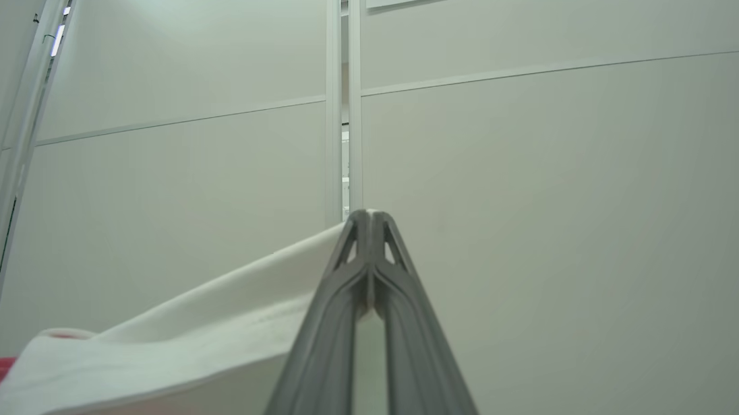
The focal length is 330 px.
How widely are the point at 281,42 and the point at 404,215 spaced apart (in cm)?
37.2

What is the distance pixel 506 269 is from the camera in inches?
16.97

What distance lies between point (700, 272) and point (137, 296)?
78.3cm

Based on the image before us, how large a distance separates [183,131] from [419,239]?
45.5cm

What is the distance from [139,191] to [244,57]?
0.991 feet

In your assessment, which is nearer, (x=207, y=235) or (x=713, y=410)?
(x=713, y=410)

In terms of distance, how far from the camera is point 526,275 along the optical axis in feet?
1.40

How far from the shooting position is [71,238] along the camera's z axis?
1.880ft

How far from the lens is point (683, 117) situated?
0.41 m

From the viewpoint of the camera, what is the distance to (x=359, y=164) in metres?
0.49

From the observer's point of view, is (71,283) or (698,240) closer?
(698,240)

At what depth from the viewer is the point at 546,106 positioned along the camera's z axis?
1.480 feet

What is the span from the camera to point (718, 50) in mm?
416

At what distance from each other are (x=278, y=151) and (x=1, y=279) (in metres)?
0.61

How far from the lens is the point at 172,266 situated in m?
0.53

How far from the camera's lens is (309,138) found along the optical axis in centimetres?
52.4

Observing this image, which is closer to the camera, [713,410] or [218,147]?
[713,410]

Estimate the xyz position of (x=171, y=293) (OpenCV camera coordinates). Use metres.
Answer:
(-0.316, 0.137, 0.521)

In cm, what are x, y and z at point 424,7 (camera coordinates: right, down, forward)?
(8.6, -31.6, 51.1)

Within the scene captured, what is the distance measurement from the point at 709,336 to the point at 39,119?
3.846 ft

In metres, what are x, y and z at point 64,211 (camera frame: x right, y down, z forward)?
(-0.572, 0.008, 0.589)
